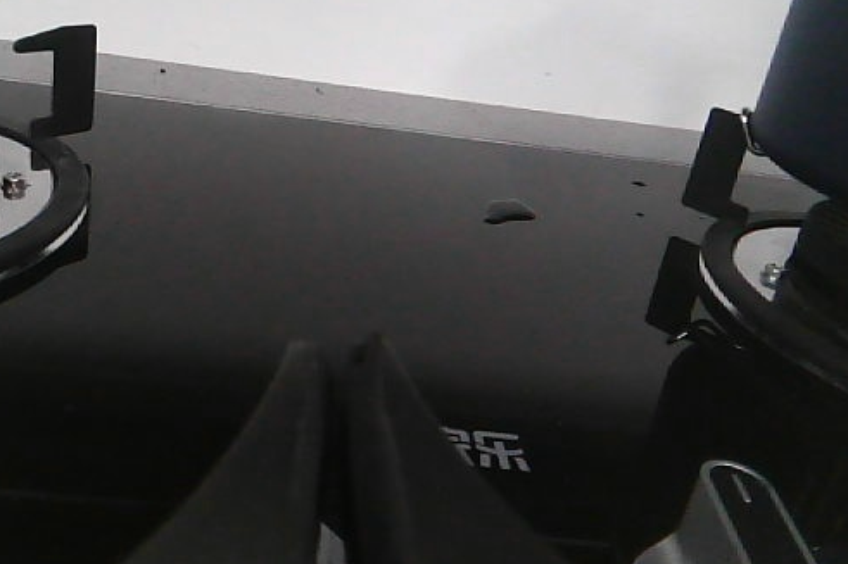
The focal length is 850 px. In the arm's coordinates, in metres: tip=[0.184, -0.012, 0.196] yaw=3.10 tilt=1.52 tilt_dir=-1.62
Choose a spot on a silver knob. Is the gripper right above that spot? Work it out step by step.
Silver knob: pixel (734, 551)
Spot straight below the gripper: below the picture
Error right in the picture ≈ 0.082 m
Error up in the picture ≈ 0.026 m
Picture right, in the arm's axes = (cos(yaw), sin(yaw)) = (cos(3.10), sin(3.10)) = (-0.999, 0.042)
Picture up, in the arm's axes = (-sin(yaw), cos(yaw)) = (-0.042, -0.999)
Move = error right × picture right + error up × picture up = 0.082 × (-0.999, 0.042) + 0.026 × (-0.042, -0.999) = (-0.083, -0.023) m
Goal = tip + move = (0.184, -0.012) + (-0.083, -0.023) = (0.101, -0.035) m
Distance to move = √((-0.083)² + (-0.023)²) = 0.086 m
Lined up (within 0.02 m)? 0.086 ≥ 0.02, so no
